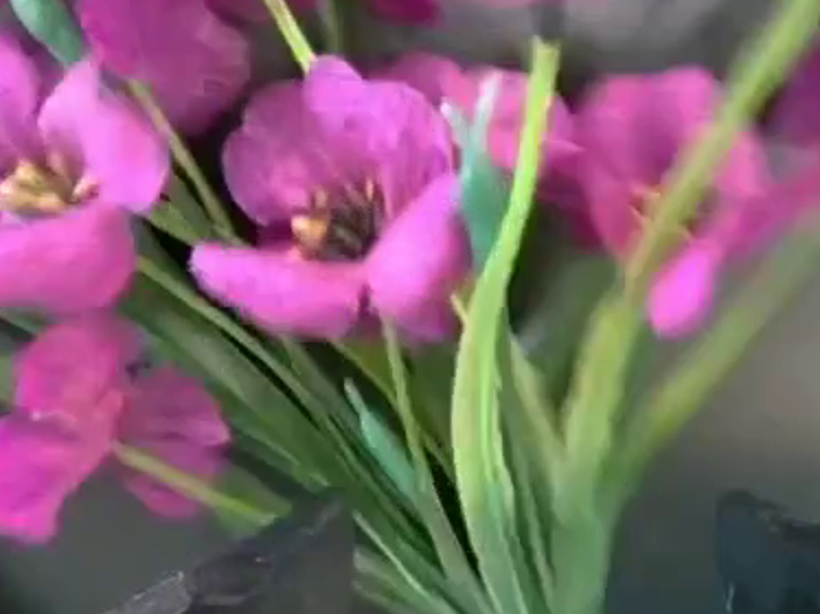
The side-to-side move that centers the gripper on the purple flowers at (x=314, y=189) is 3cm to the left.
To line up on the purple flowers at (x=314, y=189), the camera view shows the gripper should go up.
